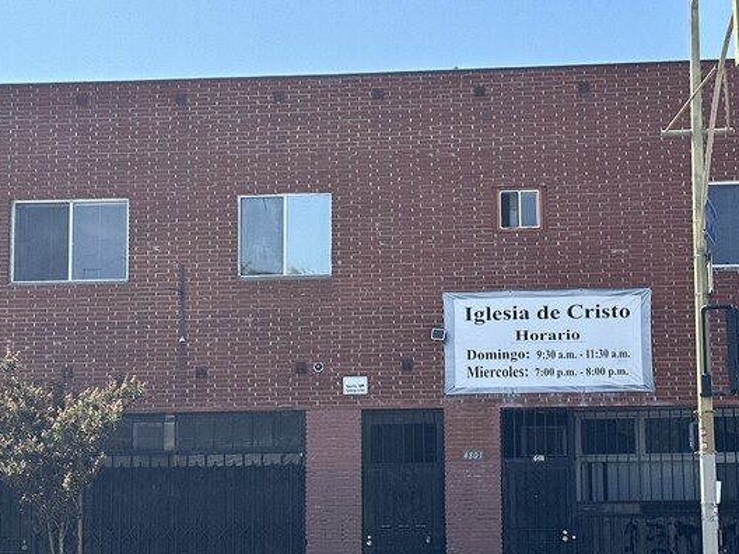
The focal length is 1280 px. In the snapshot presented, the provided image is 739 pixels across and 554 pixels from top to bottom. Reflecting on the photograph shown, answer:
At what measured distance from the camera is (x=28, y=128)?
62.4 ft

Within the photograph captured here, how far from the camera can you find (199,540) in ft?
59.0

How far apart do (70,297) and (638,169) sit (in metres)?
8.31

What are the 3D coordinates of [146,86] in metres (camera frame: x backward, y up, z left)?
(-18.89, 2.78, 3.25)

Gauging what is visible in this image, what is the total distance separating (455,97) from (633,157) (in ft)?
8.76

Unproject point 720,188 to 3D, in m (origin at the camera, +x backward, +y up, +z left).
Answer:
(-17.87, 1.25, -4.92)

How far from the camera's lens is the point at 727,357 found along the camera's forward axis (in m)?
15.9

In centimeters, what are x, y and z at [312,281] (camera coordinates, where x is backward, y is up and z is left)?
(-1828, -7, 80)

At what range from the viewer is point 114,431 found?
1708 cm

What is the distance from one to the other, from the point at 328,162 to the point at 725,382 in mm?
6383

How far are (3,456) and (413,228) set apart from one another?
20.8 feet

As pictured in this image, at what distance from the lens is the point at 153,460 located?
18.2m

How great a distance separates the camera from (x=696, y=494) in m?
17.5

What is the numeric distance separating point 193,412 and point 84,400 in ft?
8.27

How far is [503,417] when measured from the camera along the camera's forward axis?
58.4ft

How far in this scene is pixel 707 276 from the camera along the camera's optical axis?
1495cm

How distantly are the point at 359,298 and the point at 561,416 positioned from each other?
3286 mm

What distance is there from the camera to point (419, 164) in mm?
18314
